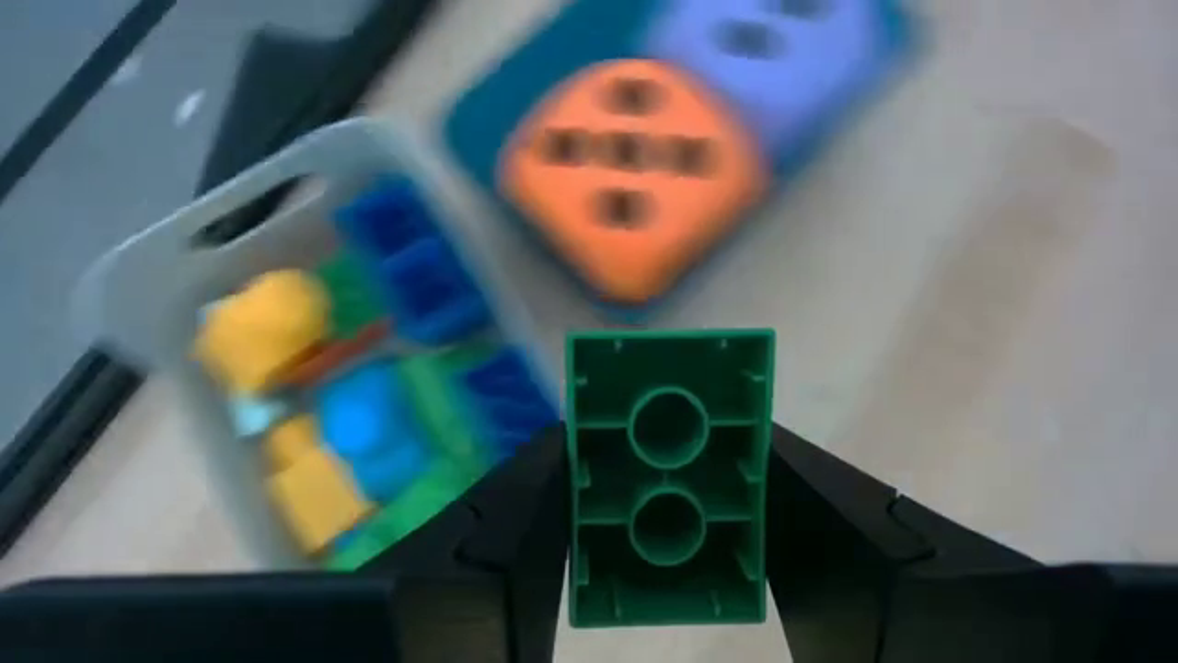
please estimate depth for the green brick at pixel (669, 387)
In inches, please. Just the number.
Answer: 3.3
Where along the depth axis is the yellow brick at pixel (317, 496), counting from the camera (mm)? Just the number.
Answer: 249
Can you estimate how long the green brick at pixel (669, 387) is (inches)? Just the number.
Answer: 1.7
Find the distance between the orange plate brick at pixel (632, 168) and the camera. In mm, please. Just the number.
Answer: 224
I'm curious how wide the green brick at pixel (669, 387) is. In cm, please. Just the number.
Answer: 2.8
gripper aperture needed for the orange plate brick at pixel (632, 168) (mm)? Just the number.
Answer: 85
